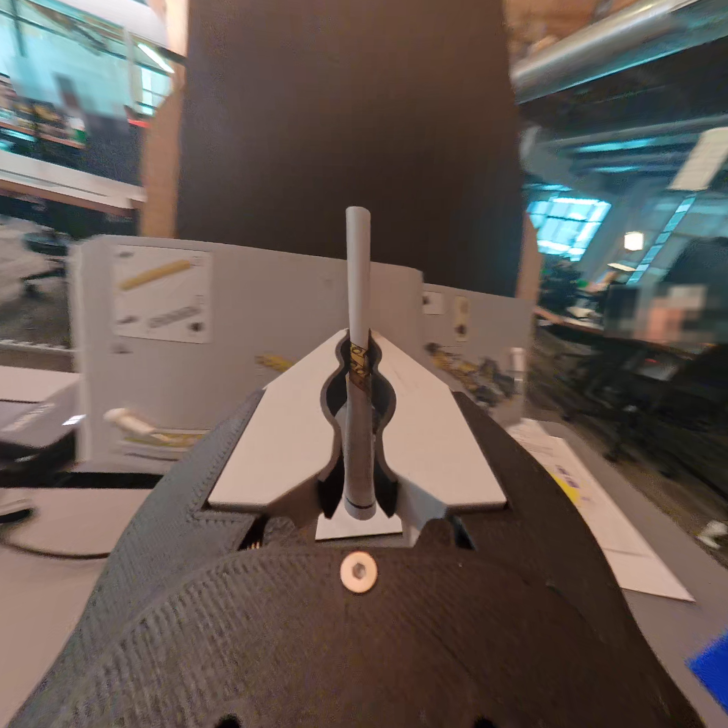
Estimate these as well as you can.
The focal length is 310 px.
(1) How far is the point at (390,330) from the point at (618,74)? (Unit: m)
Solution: Approx. 5.719 meters
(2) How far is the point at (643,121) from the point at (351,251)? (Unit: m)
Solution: Approx. 6.621 meters
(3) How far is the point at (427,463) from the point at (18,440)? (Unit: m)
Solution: Approx. 0.398 meters
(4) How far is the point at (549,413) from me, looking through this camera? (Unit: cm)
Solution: Approx. 235.2 centimeters
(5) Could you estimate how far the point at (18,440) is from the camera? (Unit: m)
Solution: Approx. 0.282 meters
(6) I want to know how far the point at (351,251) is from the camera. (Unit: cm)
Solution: Approx. 11.8 centimeters
